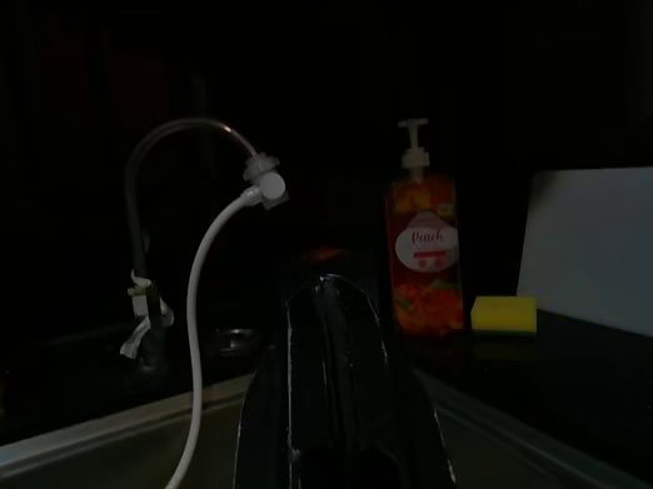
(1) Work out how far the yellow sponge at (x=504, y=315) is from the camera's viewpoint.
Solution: Maybe 62.4 cm.
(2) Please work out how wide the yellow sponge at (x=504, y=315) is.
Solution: About 5.0 cm.
